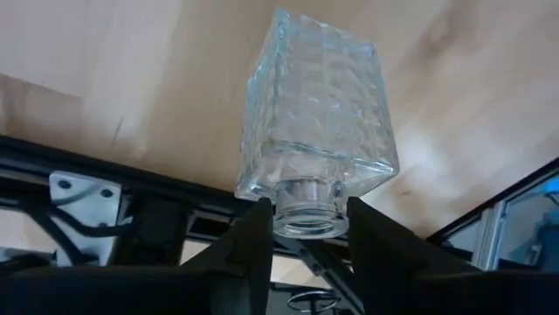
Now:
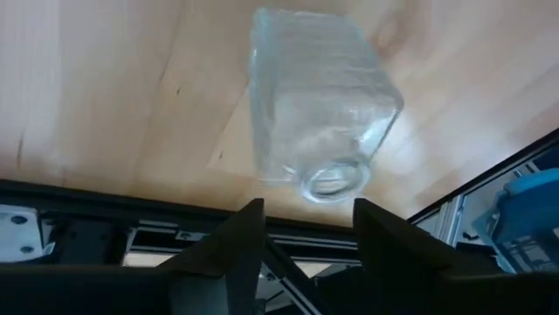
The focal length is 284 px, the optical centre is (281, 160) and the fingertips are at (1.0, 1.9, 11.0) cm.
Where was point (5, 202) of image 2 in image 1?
[100, 176]
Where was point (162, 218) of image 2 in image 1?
[221, 204]
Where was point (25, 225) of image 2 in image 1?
[110, 198]
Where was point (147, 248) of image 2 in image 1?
[202, 234]
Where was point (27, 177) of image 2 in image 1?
[116, 157]
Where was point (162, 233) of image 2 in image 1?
[217, 219]
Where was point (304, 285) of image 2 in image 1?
[349, 279]
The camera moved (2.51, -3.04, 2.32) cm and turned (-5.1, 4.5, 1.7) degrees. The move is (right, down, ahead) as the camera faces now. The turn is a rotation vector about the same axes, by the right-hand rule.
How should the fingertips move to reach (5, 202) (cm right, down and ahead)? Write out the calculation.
In image 1: (100, 176)
Lens distortion: small
Corrected for the turn = (100, 176) rotated by (5.1, -4.5, -1.7) degrees = (68, 157)
Shift in x = 68 - 5 = 63 px
Pixels from centre = 68 - 281 = -213 px
Depth = (focal length · move right - pixels from centre · move ahead) / shift = (284 · 2.51 - (-213) · 2.32) / 63 = (712.84 - (-494.16)) / 63 = 1207 / 63 = 19.2 cm
Right of the camera ≈ -18.9 cm
Down from the camera ≈ 2.9 cm
Offset = (right, down, depth) - fingertips = (-18.9, 2.9, 19.2) - (1.0, 1.9, 11.0) = (-19.9, 1.0, 8.2) cm
Between the fingers? no
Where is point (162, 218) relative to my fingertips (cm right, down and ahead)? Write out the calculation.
In image 1: (221, 204)
Lens distortion: small
Corrected for the turn = (221, 204) rotated by (5.1, -4.5, -1.7) degrees = (199, 181)
Shift in x = 199 - 162 = 37 px
Pixels from centre = 199 - 281 = -82 px
Depth = (focal length · move right - pixels from centre · move ahead) / shift = (284 · 2.51 - (-82) · 2.32) / 37 = (712.84 - (-190.24)) / 37 = 903.08 / 37 = 24.4 cm
Right of the camera = (x - centre x) · depth / focal length = (162 - 281) · 24.4 / 284 = -10.2 cm
Down from the camera = (y - centre y) · depth / focal length = (218 - 160) · 24.4 / 284 = 5.0 cm
Offset = (right, down, depth) - fingertips = (-10.2, 5.0, 24.4) - (1.0, 1.9, 11.0) = (-11.2, 3.1, 13.4) cm
Between the fingers? no
